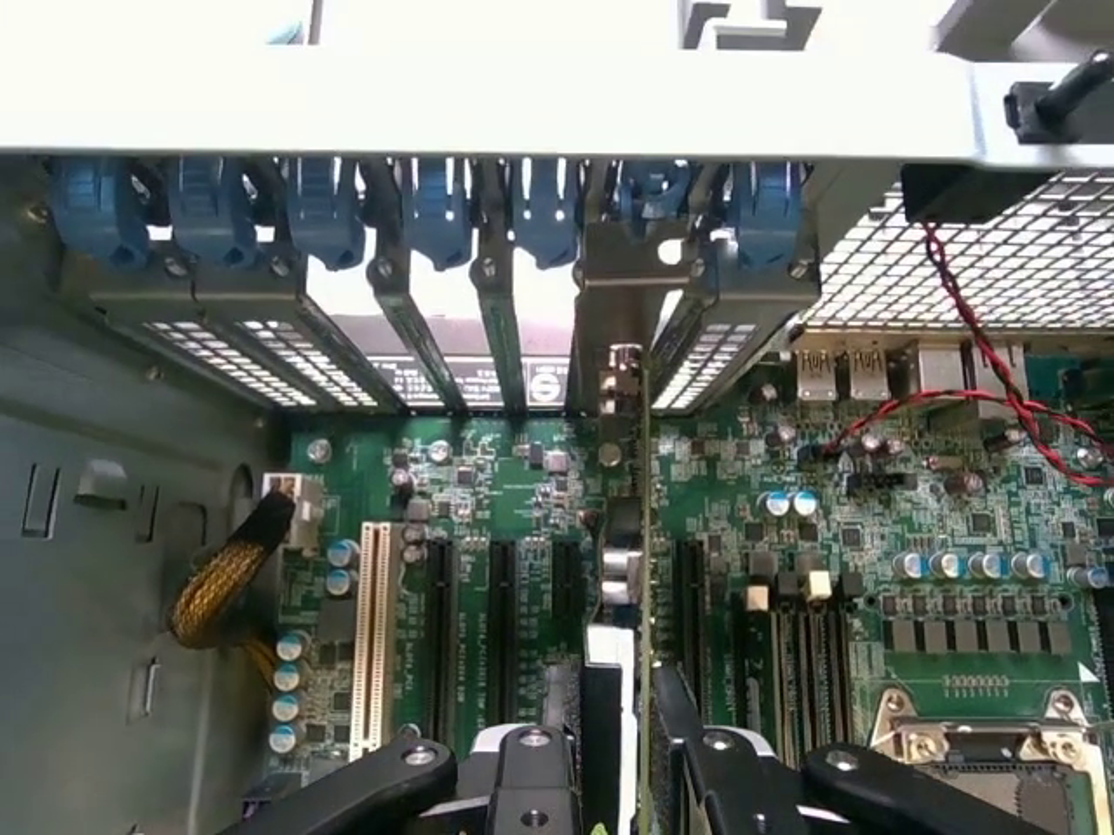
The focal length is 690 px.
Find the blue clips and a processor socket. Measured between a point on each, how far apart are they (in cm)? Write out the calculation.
Blue clips: pixel (436, 211), depth ≈ 12.1 cm
Processor socket: pixel (975, 766), depth ≈ 21.8 cm
Offset in the image plane ≈ 21.5 cm
Depth offset = 21.8 - 12.1 = 9.7 cm
Total distance = sqrt(offset in the image plane^2 + depth offset^2) = sqrt(21.5^2 + 9.7^2) = 23.6 cm
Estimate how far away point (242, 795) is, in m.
0.207
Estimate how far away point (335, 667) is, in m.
0.221
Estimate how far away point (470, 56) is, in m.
0.095
